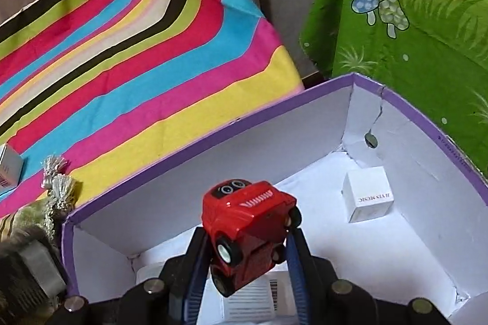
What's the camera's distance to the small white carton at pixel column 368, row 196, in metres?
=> 0.238 metres, roughly.
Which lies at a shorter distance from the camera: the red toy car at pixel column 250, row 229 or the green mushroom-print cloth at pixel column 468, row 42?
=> The red toy car is nearer.
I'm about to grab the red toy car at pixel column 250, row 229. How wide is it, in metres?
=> 0.037 metres
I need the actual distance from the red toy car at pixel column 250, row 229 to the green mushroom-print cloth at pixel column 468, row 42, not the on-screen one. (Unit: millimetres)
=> My estimate is 338 millimetres.
